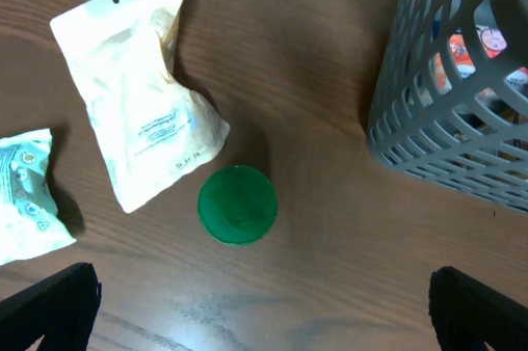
| the white pouch at (24, 232) left or right of hand | Left. |
| depth reading for the white pouch at (24, 232) | 12 inches. |
